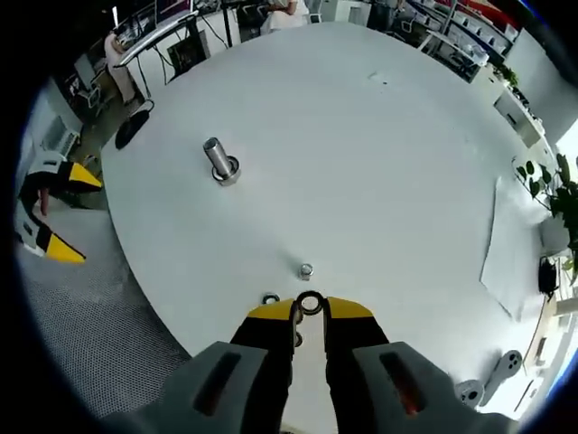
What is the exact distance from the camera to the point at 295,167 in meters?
0.241

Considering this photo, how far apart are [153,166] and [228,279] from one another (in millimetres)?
236

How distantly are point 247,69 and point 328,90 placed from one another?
21.1 centimetres

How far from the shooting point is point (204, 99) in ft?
0.984

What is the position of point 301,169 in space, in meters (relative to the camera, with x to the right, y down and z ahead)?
(-0.002, -0.059, 0.241)

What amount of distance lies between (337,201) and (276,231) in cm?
8.0

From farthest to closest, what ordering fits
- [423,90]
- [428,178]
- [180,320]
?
[423,90] → [428,178] → [180,320]

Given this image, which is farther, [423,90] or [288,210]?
[423,90]

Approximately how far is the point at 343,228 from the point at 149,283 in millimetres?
267

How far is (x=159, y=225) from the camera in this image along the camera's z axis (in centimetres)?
21.1

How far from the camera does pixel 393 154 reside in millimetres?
256

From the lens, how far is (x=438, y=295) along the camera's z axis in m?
0.187

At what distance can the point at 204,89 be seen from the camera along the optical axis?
31.5 cm

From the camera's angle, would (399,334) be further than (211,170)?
No

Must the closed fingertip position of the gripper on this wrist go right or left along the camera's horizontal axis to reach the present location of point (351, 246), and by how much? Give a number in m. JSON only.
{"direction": "right", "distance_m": 0.044}

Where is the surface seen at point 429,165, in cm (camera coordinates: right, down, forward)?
(20.6, -8.1, 25.3)

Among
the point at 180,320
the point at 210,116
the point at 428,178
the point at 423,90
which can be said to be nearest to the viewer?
the point at 180,320

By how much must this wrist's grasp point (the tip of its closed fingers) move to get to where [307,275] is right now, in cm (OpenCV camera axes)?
(-0.6, 0.6, 6.2)

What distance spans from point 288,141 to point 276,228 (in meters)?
0.127

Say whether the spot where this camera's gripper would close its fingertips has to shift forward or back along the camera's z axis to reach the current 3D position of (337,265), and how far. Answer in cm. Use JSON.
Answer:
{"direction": "forward", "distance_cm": 7.4}

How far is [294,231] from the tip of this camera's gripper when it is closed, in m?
0.095

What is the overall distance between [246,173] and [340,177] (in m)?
0.122

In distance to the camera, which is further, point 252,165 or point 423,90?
point 423,90

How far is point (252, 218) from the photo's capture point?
21.7cm

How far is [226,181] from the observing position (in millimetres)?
221

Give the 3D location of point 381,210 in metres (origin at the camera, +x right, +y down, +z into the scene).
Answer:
(0.098, -0.007, 0.224)

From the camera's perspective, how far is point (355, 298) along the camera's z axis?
18.9 centimetres
